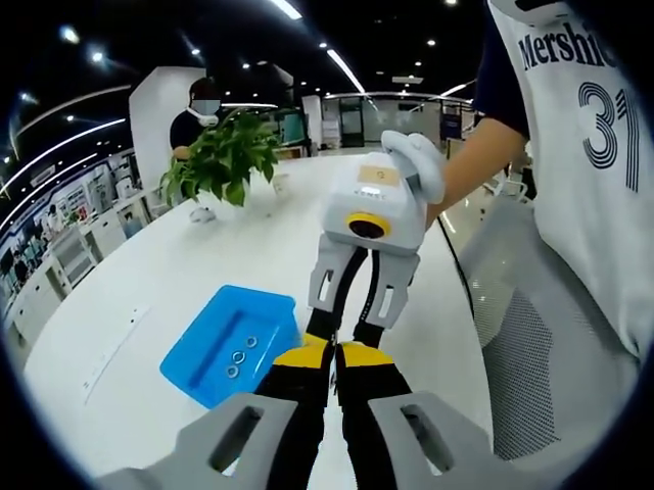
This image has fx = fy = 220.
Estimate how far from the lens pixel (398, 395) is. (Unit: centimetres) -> I'd estimate 5.8 centimetres.
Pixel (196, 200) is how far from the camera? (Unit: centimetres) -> Estimated at 59.2 centimetres.
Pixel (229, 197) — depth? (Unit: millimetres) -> 545 millimetres from the camera.
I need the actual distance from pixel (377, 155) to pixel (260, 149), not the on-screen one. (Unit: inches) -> Close to 19.7 inches.
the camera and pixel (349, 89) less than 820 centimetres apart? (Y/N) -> Y.
